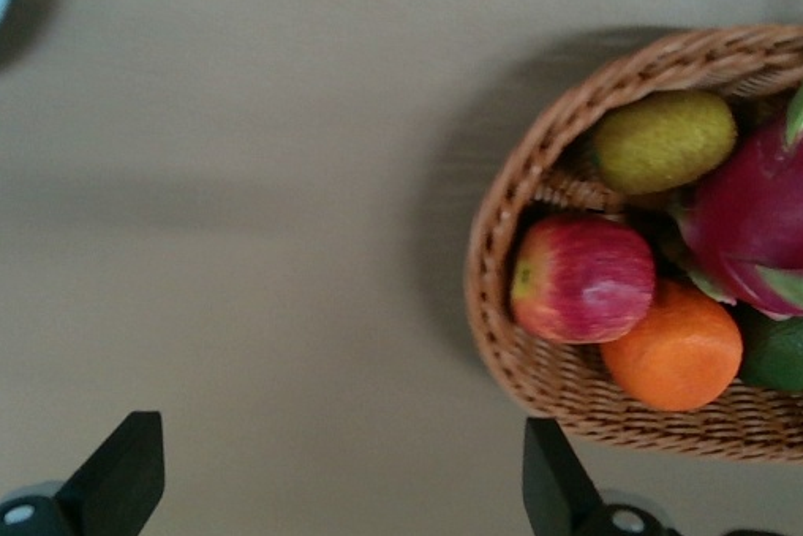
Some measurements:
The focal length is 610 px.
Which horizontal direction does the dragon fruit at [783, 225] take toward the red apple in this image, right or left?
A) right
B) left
B
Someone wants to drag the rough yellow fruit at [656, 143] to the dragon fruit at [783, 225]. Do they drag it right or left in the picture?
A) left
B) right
B
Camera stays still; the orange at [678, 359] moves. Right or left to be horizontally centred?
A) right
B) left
B
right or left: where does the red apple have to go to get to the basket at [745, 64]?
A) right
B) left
A
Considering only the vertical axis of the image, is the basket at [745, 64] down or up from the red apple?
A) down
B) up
B
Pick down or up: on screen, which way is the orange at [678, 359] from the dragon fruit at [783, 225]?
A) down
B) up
A
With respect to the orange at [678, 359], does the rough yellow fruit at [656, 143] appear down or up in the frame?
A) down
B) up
B
